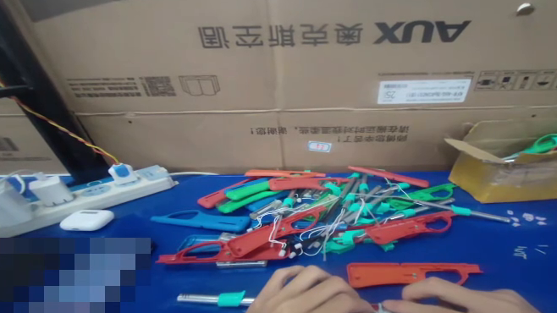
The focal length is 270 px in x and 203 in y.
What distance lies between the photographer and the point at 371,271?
287mm

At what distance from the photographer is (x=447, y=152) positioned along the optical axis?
49.3 cm

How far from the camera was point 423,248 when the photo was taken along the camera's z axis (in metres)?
0.318

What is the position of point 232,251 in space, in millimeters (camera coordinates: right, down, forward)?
(-54, 152, 330)

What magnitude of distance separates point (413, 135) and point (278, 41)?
307mm

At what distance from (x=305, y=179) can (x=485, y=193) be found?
294mm

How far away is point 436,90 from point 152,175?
52.8 cm

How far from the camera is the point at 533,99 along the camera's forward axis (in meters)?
0.410

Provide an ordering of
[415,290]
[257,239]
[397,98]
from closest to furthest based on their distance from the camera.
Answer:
1. [415,290]
2. [257,239]
3. [397,98]

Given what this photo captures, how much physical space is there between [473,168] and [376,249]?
0.829 feet

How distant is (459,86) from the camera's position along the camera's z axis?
0.411 meters

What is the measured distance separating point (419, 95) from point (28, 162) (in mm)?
746

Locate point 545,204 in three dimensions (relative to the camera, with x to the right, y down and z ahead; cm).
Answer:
(44.3, 10.4, 39.4)

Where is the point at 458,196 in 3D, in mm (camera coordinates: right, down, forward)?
(305, 88, 419)

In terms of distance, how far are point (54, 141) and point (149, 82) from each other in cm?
23.7

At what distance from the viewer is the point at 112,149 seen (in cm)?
57.6

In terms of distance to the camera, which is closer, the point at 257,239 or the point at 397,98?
the point at 257,239

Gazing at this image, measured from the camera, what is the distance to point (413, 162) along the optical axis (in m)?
0.511

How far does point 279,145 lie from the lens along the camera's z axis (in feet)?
1.720

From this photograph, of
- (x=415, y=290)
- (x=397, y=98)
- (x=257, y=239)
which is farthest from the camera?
(x=397, y=98)

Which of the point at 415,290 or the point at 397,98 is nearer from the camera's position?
the point at 415,290

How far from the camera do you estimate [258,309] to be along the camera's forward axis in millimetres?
214
